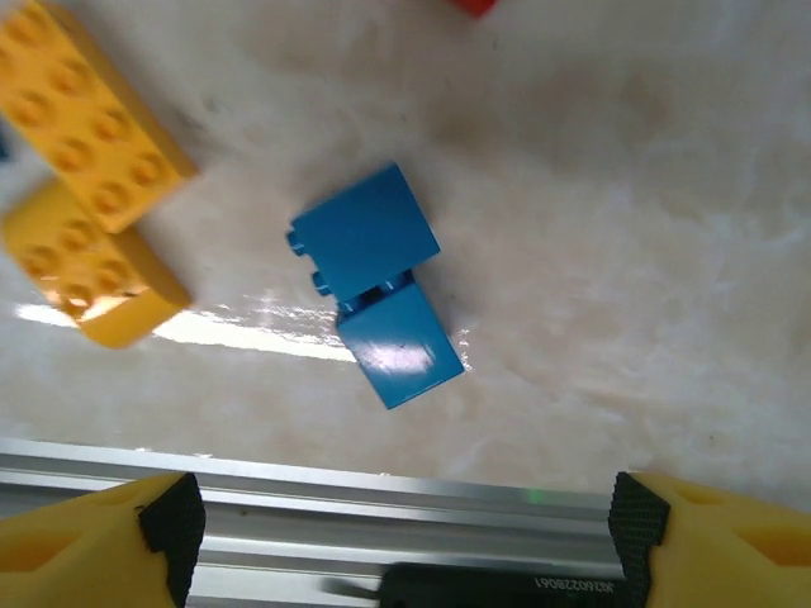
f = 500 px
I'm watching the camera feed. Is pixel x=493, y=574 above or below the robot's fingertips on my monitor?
Pixel x=493, y=574 appears below the robot's fingertips in the picture.

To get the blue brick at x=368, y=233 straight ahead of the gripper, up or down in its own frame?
Go up.

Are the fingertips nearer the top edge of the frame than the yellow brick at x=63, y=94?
No.

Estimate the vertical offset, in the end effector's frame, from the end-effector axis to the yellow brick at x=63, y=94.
Shift 6.6 centimetres up.

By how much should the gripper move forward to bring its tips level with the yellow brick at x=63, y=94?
9.4 centimetres forward.

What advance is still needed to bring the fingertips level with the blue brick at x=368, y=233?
8.6 centimetres or so.

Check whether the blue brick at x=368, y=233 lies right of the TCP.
No

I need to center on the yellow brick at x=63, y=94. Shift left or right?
Left, I think.

